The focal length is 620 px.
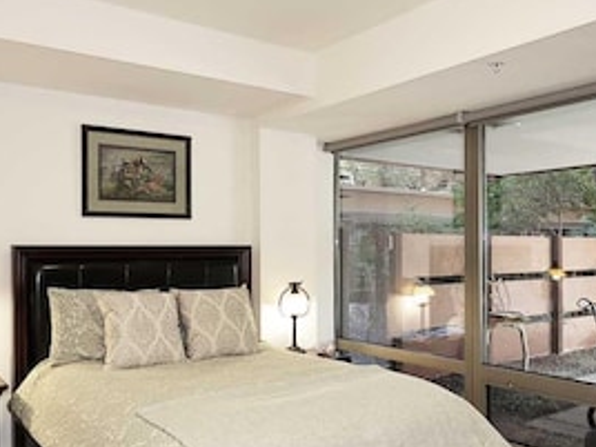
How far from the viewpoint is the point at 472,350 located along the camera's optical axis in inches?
161

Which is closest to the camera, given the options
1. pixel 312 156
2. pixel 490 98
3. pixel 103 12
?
pixel 103 12

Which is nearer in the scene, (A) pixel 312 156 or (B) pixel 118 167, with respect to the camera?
(B) pixel 118 167

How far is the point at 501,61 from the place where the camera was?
3044 mm

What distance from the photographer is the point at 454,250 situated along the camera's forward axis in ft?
14.0

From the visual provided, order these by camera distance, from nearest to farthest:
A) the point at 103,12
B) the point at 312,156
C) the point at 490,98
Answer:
the point at 103,12 → the point at 490,98 → the point at 312,156

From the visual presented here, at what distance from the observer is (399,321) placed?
473 cm

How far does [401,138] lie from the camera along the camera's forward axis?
4.63 meters

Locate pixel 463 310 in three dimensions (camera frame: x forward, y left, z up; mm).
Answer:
(4170, -1101, -590)

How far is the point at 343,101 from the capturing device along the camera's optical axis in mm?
3846

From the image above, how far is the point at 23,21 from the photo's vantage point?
295 centimetres

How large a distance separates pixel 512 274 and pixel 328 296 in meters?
1.57

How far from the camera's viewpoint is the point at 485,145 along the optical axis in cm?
411

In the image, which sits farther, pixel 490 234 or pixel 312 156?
pixel 312 156

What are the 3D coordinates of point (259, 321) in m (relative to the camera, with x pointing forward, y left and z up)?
(4.53, 0.29, -0.73)

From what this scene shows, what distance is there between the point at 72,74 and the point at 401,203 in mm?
2511

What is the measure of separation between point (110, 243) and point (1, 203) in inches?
28.2

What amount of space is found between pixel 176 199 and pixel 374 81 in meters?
1.60

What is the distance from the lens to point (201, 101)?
4.10 meters

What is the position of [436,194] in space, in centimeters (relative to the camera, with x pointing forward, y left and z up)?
(445, -98, 19)

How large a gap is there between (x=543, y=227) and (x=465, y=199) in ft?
1.68

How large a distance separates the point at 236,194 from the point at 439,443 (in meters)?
2.61

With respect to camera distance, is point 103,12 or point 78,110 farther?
point 78,110
